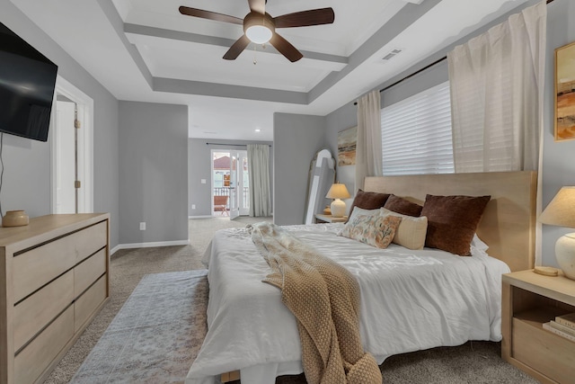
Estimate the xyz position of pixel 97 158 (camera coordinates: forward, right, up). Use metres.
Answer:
(3.50, -2.52, 0.44)

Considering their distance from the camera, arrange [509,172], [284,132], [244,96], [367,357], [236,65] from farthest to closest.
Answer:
[284,132] > [244,96] > [236,65] > [509,172] > [367,357]

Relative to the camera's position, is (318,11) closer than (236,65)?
Yes

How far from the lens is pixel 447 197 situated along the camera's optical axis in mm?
2182

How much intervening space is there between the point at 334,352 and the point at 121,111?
462 centimetres

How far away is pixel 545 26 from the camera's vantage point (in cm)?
172

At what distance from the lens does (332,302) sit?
4.44ft

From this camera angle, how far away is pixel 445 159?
2633mm

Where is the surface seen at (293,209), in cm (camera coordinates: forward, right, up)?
(509, 11, -35)

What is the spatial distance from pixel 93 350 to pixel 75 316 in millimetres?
289

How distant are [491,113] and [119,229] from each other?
497 cm

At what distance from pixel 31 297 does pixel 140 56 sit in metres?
2.84

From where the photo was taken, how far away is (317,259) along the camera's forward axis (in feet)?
5.51

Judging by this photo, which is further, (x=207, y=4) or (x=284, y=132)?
(x=284, y=132)

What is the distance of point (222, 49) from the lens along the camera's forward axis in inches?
114

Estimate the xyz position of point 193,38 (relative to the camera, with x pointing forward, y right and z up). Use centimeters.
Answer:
(269, -96, 157)

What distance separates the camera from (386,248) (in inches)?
82.3

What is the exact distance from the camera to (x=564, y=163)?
66.9 inches

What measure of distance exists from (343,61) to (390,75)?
1.99 ft

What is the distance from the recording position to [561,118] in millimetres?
1696

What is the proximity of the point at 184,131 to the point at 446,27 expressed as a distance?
3.86 meters

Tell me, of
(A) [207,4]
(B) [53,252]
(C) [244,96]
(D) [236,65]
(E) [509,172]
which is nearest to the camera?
(B) [53,252]

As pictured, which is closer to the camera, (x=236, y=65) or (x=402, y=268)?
(x=402, y=268)
